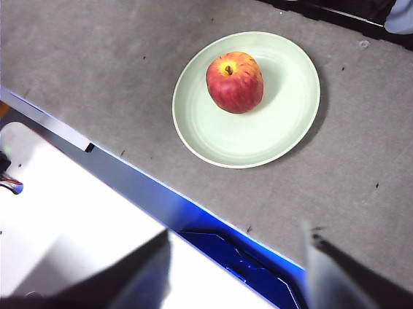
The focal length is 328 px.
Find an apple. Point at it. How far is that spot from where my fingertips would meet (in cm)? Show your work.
Where the fingertips would meet: pixel (239, 237), depth ≈ 13.4 cm
Apple: pixel (235, 82), depth ≈ 39.3 cm
Forward = object depth − fingertip depth = 39.3 − 13.4 = 25.9 cm
Right of the fingertips ≈ -0.4 cm
Down from the fingertips ≈ -13.6 cm
Straight-line distance = √(forward² + right² + down²) = √(25.9² + (-0.4)² + (-13.6)²) = 29.3 cm
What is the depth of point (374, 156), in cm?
40.3
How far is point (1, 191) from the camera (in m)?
0.50
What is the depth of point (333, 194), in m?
0.40
